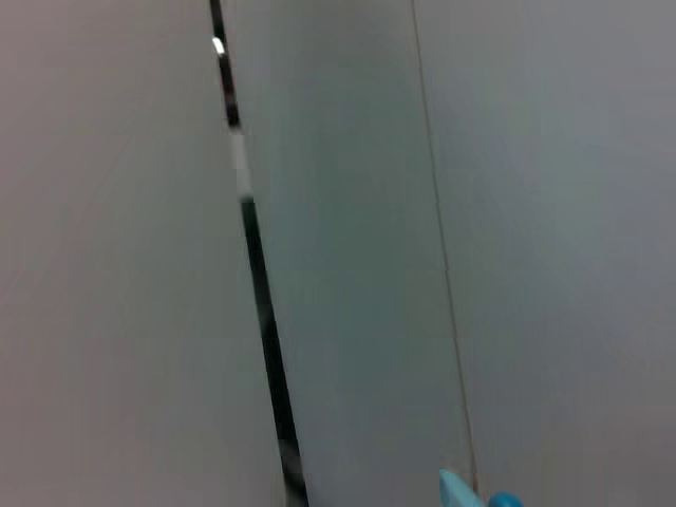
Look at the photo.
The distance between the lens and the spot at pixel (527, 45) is 16.2 inches.
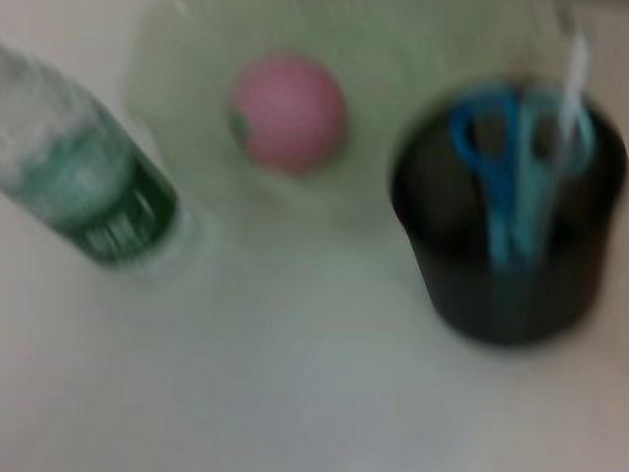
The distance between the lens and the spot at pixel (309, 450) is 13.4 inches.
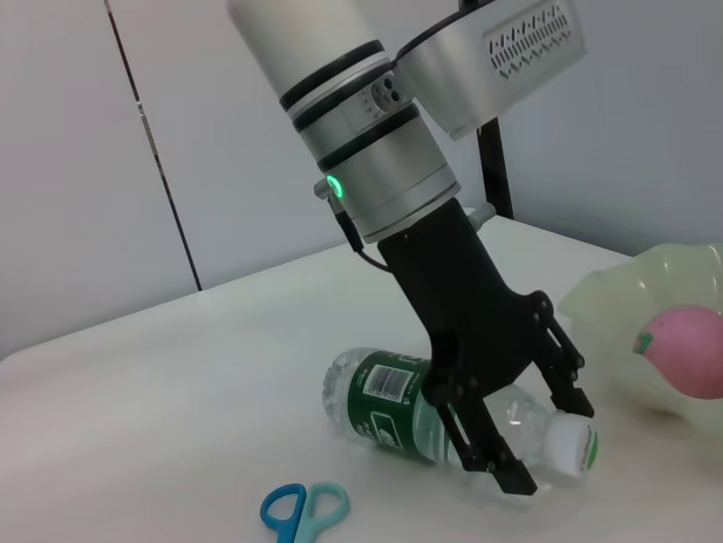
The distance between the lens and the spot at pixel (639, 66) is 24.7 inches.
